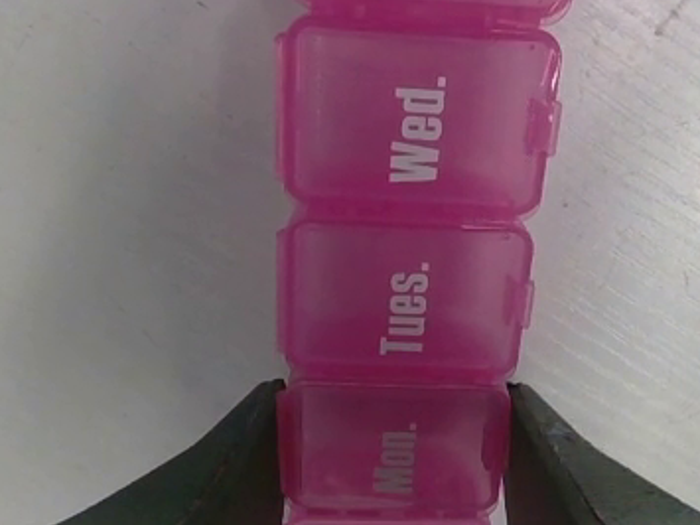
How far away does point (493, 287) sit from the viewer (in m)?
0.12

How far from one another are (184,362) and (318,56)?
0.07 m

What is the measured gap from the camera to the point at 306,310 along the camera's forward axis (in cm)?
12.2

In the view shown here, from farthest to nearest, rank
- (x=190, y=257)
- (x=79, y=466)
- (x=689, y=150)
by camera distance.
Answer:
(x=79, y=466)
(x=190, y=257)
(x=689, y=150)

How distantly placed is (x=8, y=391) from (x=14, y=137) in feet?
0.18

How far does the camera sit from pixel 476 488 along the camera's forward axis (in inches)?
5.29

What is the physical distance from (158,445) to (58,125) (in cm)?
6.8

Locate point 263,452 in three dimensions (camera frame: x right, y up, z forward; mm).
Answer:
(-13, -29, 116)

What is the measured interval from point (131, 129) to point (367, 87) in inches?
2.09

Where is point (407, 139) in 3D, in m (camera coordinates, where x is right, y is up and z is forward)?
(0.008, 0.017, 0.111)

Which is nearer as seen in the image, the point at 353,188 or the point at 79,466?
the point at 353,188

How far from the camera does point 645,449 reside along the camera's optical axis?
150mm

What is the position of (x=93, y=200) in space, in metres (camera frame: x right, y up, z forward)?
(-0.047, 0.011, 0.148)

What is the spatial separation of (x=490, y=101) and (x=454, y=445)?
5.8cm

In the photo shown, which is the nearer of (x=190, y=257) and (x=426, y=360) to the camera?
(x=426, y=360)

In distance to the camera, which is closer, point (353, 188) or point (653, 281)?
point (353, 188)

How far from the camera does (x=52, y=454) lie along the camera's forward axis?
0.563 feet

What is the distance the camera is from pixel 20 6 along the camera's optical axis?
0.451 ft

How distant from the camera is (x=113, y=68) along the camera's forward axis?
0.14 m

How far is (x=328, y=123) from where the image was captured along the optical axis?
0.11 m

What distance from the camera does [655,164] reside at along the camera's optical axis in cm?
13.1

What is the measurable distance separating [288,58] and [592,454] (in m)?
0.07

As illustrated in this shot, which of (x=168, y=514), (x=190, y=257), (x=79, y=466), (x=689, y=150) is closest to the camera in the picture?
(x=168, y=514)
